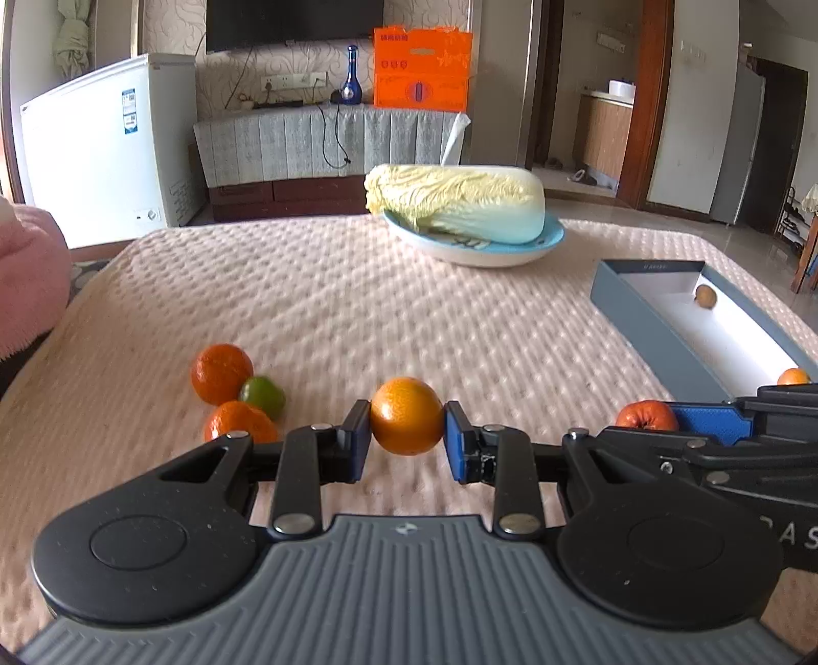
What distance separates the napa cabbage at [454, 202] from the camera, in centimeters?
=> 38 centimeters
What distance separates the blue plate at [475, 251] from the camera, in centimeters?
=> 34 centimeters
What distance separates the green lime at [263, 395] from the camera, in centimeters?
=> 20 centimeters
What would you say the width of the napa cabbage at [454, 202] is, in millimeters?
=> 77 millimeters
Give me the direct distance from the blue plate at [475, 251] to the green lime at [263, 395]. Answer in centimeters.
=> 22 centimeters
